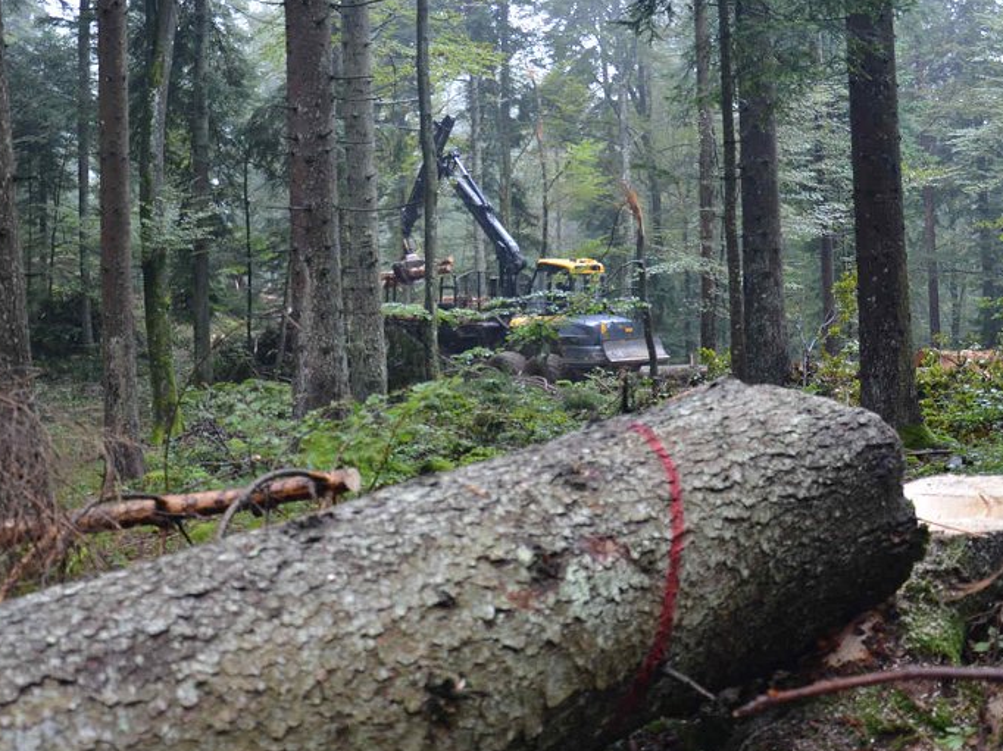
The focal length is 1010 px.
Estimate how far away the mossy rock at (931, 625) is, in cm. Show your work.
Edge pixels: (898, 627), (966, 627)
True span ~ 27.8 cm
Span in the image = 966 - 898 = 68 px
Distance = focal length * true span / span in the image = 1010 * 27.8 / 68 = 412.9 cm
